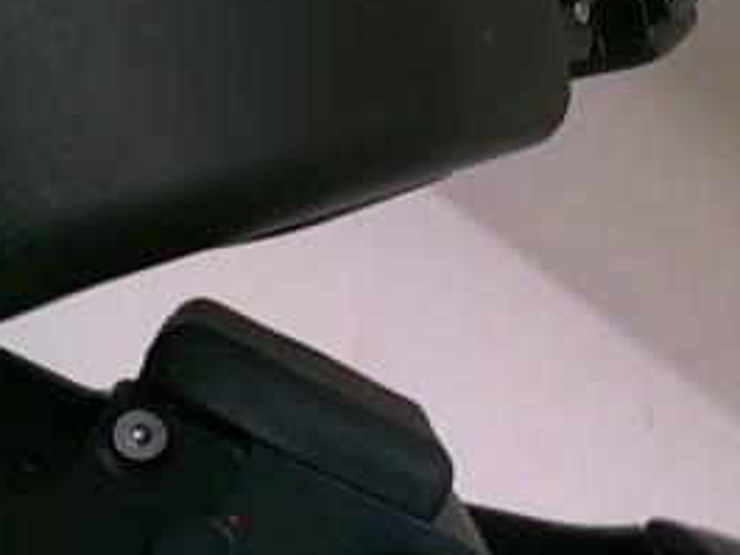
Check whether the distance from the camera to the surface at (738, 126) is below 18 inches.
nope
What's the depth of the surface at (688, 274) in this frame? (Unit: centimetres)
Looks like 64.2 centimetres.
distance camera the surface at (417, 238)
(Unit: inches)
About 23.8 inches.
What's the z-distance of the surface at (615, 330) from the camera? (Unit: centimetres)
Around 66.0 centimetres.
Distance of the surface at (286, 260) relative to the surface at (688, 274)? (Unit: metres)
approx 0.260 metres
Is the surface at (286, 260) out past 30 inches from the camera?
nope
